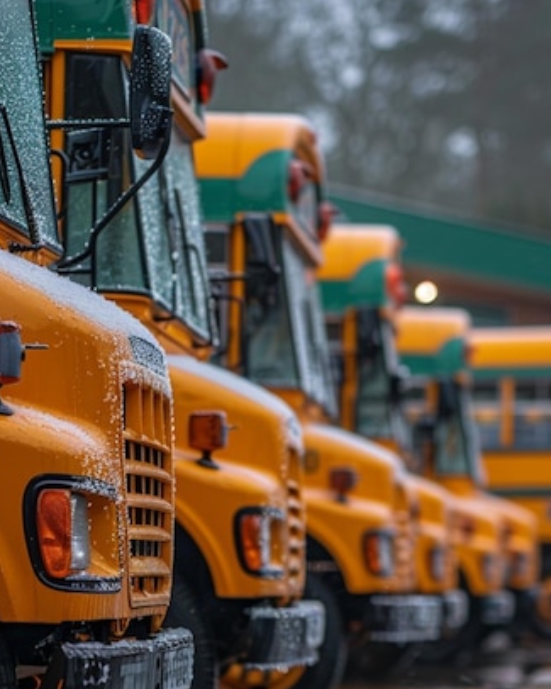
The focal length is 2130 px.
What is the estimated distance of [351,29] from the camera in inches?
1854

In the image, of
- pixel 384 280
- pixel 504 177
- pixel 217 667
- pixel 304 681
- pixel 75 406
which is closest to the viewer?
pixel 75 406

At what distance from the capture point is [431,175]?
4924 centimetres

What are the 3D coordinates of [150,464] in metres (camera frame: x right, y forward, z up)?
(-0.36, 6.15, -0.35)

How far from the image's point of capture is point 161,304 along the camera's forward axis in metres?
8.13

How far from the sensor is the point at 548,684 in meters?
15.7

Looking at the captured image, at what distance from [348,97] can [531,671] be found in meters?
29.9

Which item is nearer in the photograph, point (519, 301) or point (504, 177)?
point (519, 301)

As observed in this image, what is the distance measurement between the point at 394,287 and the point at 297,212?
11.7 feet

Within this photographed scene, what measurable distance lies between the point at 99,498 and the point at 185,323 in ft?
9.68

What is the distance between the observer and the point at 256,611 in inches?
322

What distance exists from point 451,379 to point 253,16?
23480 millimetres

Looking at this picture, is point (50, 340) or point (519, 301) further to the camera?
point (519, 301)

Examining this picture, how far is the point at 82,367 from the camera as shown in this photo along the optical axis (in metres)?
5.75

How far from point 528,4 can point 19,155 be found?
42252 mm

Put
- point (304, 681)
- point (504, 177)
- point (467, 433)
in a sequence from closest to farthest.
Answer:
1. point (304, 681)
2. point (467, 433)
3. point (504, 177)

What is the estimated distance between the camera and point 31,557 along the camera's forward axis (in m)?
5.41

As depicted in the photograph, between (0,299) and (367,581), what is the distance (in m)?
6.23

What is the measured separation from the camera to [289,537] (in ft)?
28.5

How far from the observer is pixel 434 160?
49156 millimetres

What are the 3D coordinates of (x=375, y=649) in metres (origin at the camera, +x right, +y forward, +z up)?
(0.71, 15.07, -2.16)

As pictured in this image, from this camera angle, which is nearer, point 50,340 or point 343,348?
point 50,340

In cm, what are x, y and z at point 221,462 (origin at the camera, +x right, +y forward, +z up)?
(-22, 844, -47)
